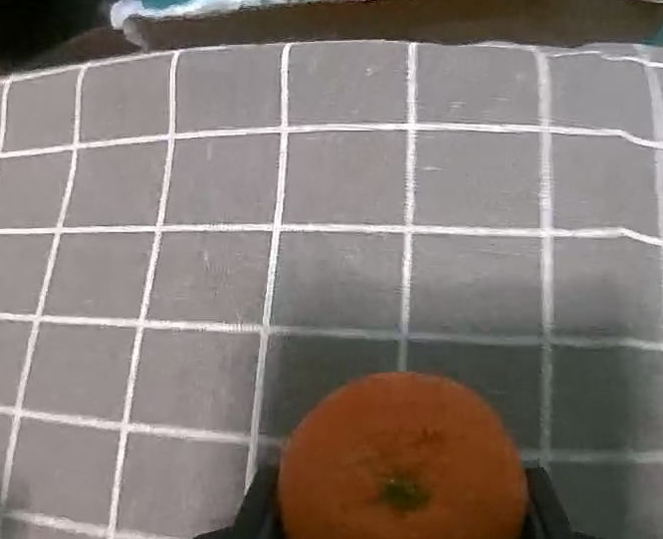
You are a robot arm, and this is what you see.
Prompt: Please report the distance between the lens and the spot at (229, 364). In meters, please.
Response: 0.176 m.

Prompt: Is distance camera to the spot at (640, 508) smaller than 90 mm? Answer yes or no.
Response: No.

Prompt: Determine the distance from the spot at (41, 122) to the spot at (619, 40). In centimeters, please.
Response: 33.2 cm.

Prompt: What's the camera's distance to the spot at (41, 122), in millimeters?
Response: 216 mm.

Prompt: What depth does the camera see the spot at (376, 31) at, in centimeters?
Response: 35.3 cm.

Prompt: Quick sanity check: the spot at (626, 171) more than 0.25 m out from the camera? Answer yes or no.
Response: No.

